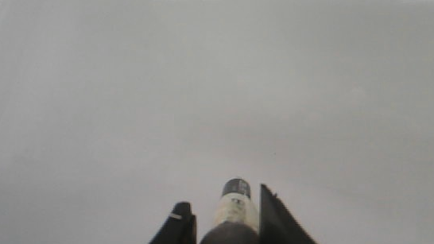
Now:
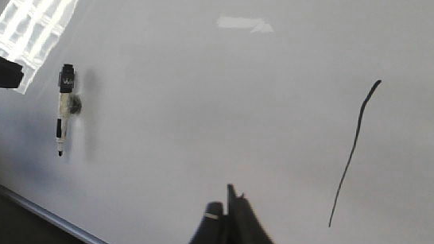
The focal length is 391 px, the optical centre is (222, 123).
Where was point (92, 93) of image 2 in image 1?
out of view
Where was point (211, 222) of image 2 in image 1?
on the gripper
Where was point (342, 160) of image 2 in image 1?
out of view
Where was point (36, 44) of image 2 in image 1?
out of view
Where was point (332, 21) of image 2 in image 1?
[211, 99]
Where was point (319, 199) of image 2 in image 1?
out of view
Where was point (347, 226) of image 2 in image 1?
out of view
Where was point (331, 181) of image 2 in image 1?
out of view
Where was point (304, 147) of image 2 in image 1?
out of view
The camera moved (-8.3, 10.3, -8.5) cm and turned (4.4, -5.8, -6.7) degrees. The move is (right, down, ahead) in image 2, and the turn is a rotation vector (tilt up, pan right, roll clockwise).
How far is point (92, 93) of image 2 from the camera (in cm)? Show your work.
Same point in image 1: out of view, so can't triangulate
Depth by eye: about 57.4 cm
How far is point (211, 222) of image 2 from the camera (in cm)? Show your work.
Same point in image 1: it moves with the camera, so can't triangulate
Depth by eye: about 9.7 cm
